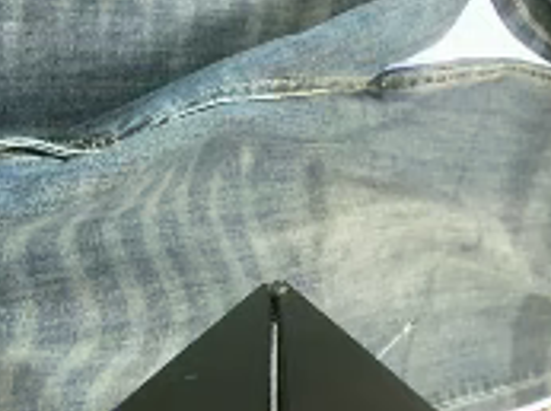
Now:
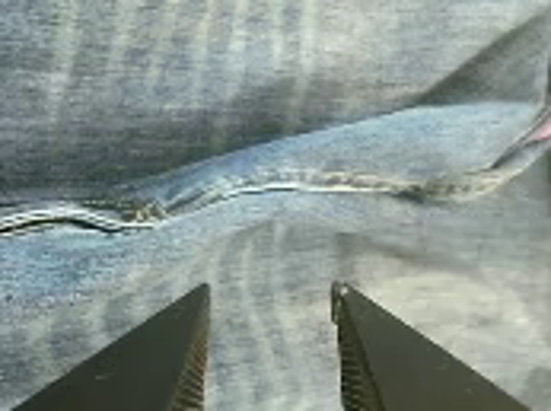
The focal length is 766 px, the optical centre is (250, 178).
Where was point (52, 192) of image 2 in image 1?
[17, 132]
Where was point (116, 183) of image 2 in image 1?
[78, 122]
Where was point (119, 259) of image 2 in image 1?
[68, 178]
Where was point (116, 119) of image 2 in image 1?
[72, 62]
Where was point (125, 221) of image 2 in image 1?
[76, 148]
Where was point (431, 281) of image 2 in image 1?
[407, 208]
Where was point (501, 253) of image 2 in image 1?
[482, 180]
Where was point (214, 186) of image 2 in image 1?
[162, 112]
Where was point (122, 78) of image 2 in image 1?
[73, 24]
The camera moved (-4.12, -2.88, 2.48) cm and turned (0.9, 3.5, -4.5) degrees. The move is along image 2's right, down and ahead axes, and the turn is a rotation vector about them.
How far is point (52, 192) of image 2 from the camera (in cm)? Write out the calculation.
Match in image 1: (17, 132)
Lens distortion: small
Corrected for the turn = (17, 132) rotated by (-0.9, -3.5, 4.5) degrees = (-31, 123)
Shift in x = -31 − 52 = -83 px
Pixels from centre = -31 − 250 = -281 px
Depth = (focal length × move right − pixels from centre × move ahead) / shift = (766 × (-4.12) − (-281) × 2.48) / (-83) = (-3155.92 − (-696.88)) / (-83) = -2459.04 / (-83) = 29.6 cm
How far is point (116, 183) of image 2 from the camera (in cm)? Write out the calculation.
Match in image 1: (78, 122)
Lens distortion: small
Corrected for the turn = (78, 122) rotated by (-0.9, -3.5, 4.5) degrees = (33, 118)
Shift in x = 33 − 116 = -83 px
Pixels from centre = 33 − 250 = -217 px
Depth = (focal length × move right − pixels from centre × move ahead) / shift = (766 × (-4.12) − (-217) × 2.48) / (-83) = (-3155.92 − (-538.16)) / (-83) = -2617.76 / (-83) = 31.5 cm
